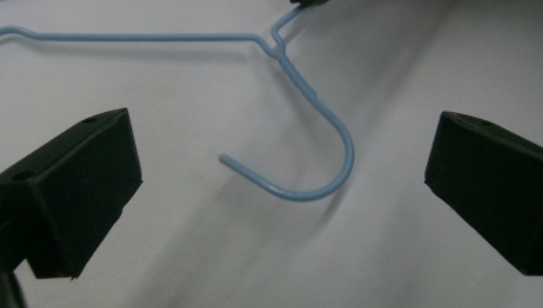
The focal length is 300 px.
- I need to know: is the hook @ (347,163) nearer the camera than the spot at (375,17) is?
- Yep.
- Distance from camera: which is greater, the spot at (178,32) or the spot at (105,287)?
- The spot at (178,32).
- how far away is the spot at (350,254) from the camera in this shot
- 5.5 inches.
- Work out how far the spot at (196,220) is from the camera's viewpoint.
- 5.5 inches.
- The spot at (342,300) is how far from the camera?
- 5.2 inches.
